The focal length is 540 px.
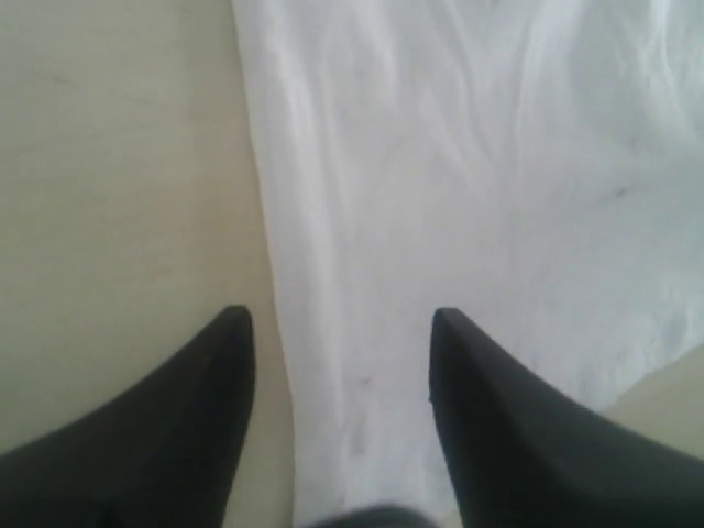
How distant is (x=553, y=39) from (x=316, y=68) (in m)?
0.096

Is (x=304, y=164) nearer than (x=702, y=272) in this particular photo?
Yes

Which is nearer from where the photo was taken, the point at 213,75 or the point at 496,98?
the point at 213,75

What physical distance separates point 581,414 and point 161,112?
10.7cm

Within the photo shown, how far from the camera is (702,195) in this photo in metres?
0.256

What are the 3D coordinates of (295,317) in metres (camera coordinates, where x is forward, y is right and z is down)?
(0.153, -0.015, 0.022)

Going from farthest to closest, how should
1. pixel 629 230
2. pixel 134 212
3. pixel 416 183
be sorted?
pixel 629 230, pixel 416 183, pixel 134 212

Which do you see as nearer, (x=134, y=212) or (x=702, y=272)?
(x=134, y=212)

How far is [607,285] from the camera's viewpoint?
0.227 m

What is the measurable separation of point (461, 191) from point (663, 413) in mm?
172

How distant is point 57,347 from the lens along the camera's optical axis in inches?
4.83

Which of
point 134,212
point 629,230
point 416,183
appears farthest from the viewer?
point 629,230

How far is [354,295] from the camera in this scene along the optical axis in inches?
6.37

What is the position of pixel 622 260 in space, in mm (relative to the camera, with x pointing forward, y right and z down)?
(230, 114, 9)

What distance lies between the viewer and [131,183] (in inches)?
4.97

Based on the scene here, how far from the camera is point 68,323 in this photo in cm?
12.3

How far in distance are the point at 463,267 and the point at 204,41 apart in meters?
0.108

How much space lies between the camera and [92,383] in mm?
128

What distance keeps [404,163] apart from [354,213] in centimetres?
2.3

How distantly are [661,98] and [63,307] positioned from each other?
234 millimetres

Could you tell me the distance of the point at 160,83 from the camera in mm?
127

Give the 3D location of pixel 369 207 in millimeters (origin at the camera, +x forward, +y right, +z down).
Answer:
(161, 6, -10)

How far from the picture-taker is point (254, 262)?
0.474 feet
